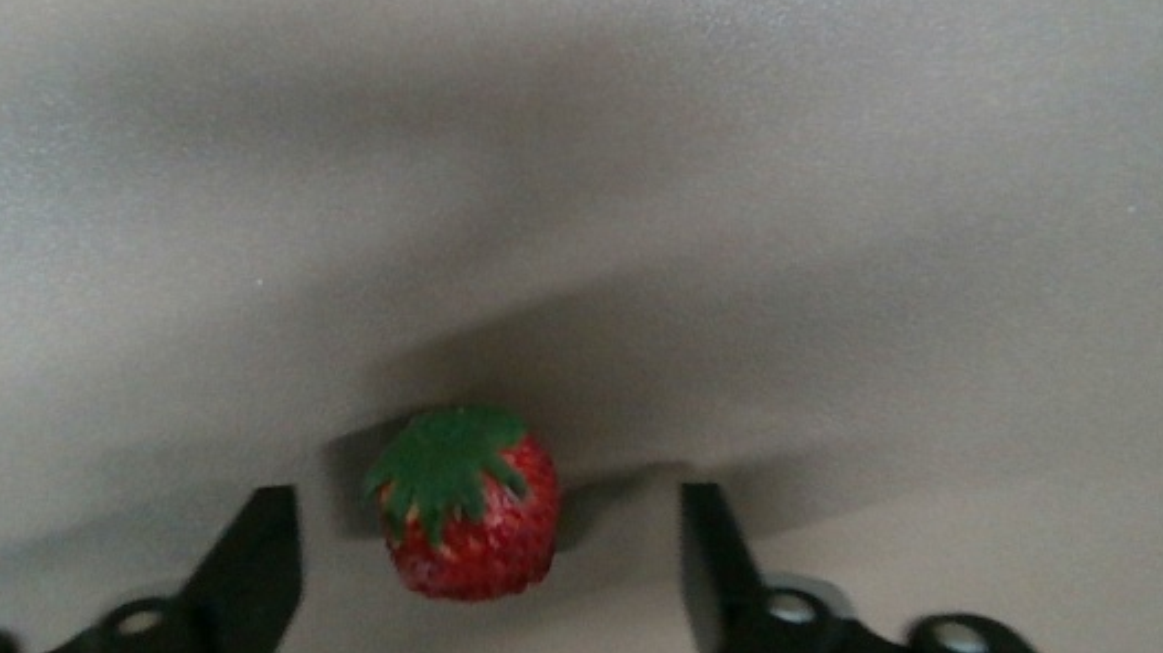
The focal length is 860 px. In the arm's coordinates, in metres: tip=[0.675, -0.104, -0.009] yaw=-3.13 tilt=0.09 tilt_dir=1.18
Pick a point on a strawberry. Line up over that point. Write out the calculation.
Strawberry: pixel (473, 508)
Spot straight below the gripper: (490, 517)
Offset right in the image ≈ 0.000 m
Offset up in the image ≈ 0.013 m
Image right, in the arm's axes = (cos(yaw), sin(yaw)) = (cos(-3.13), sin(-3.13)) = (-1.000, -0.012)
Image up, in the arm's axes = (-sin(yaw), cos(yaw)) = (0.012, -1.000)
Move = offset right × image right + offset up × image up = 0.000 × (-1.000, -0.012) + 0.013 × (0.012, -1.000) = (0.000, -0.013) m
Target = tip + move = (0.675, -0.104) + (0.000, -0.013) = (0.675, -0.117) m
Distance to move = √(0.000² + (-0.013)²) = 0.013 m
Lined up before moving (within 0.02 m)? 0.013 < 0.02, so yes
